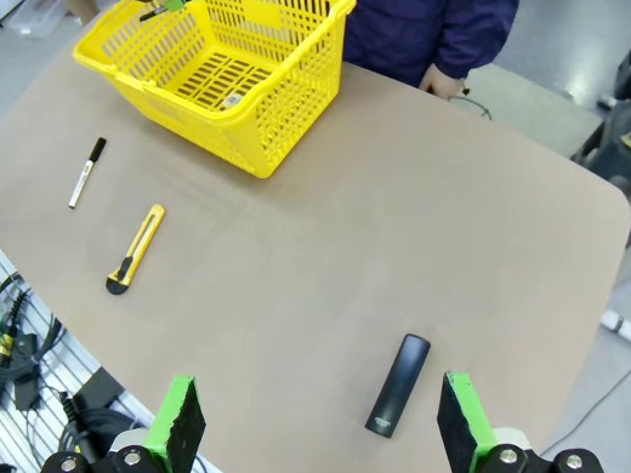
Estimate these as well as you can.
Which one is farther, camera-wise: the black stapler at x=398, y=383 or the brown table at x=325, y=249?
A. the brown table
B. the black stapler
A.

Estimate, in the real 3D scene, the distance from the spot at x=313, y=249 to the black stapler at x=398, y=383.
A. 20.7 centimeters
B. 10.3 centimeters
A.

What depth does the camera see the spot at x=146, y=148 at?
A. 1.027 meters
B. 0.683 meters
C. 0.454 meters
B.

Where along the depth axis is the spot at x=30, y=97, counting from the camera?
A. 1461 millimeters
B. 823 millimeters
B.

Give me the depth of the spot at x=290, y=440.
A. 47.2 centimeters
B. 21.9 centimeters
A.

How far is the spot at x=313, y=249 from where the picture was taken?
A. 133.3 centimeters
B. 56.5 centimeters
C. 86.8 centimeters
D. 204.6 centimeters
B.

